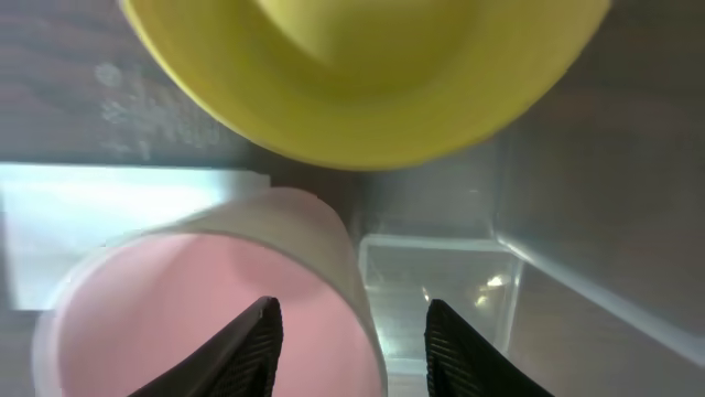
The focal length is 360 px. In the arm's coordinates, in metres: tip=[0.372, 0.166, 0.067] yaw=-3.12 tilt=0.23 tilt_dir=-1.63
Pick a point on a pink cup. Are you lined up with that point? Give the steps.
Pink cup: pixel (198, 309)
Going straight down, the gripper lands at: (347, 244)
Gap right in the picture ≈ -0.058 m
Gap up in the picture ≈ -0.019 m
Picture right, in the arm's axes = (cos(yaw), sin(yaw)) = (cos(-3.12), sin(-3.12)) = (-1.000, -0.022)
Picture up, in the arm's axes = (-sin(yaw), cos(yaw)) = (0.022, -1.000)
Move = gap right × picture right + gap up × picture up = -0.058 × (-1.000, -0.022) + (-0.019) × (0.022, -1.000) = (0.058, 0.020) m
Goal = tip + move = (0.372, 0.166) + (0.058, 0.020) = (0.430, 0.186) m
Distance to move = √(0.058² + 0.020²) = 0.061 m
Lined up (within 0.02 m)? 0.061 ≥ 0.02, so no
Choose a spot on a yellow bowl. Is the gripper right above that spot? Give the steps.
Yellow bowl: pixel (364, 76)
Going straight down, the gripper lands at: (347, 244)
Gap right in the picture ≈ 0.007 m
Gap up in the picture ≈ 0.072 m
Picture right, in the arm's axes = (cos(yaw), sin(yaw)) = (cos(-3.12), sin(-3.12)) = (-1.000, -0.022)
Picture up, in the arm's axes = (-sin(yaw), cos(yaw)) = (0.022, -1.000)
Move = gap right × picture right + gap up × picture up = 0.007 × (-1.000, -0.022) + 0.072 × (0.022, -1.000) = (-0.005, -0.072) m
Goal = tip + move = (0.372, 0.166) + (-0.005, -0.072) = (0.367, 0.094) m
Distance to move = √((-0.005)² + (-0.072)²) = 0.072 m
Lined up (within 0.02 m)? 0.072 ≥ 0.02, so no
